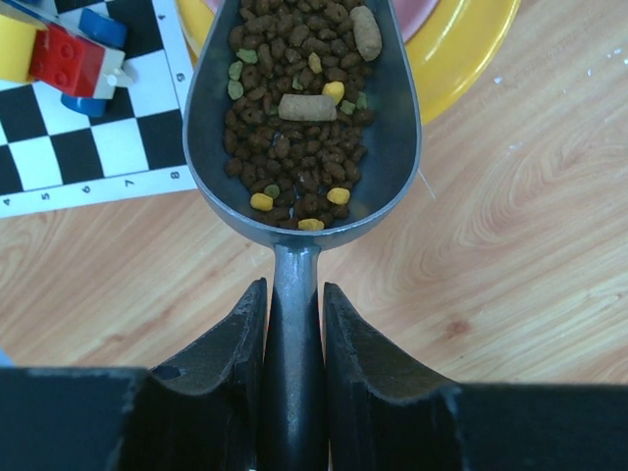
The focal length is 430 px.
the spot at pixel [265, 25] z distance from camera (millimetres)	168
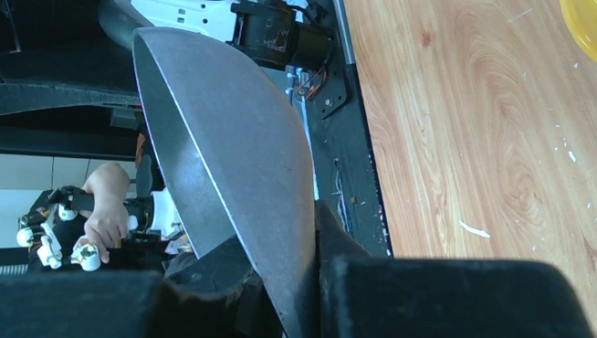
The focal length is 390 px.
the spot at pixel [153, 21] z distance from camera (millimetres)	492
